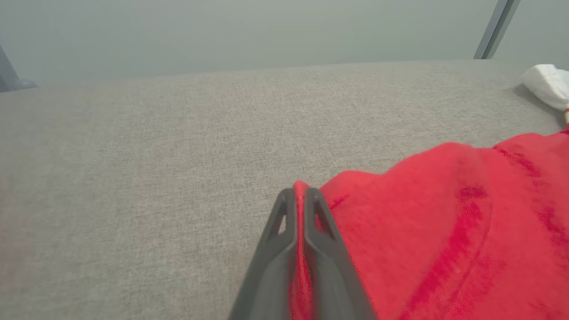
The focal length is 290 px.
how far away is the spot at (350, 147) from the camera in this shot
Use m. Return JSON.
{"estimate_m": 0.183}
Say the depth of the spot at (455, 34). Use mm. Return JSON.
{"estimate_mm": 612}
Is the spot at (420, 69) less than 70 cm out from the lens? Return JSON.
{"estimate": true}
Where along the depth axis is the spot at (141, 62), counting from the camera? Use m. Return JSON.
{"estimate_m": 0.516}
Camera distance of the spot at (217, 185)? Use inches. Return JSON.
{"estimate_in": 6.3}
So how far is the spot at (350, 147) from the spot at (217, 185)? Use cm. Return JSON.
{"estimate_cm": 8.4}
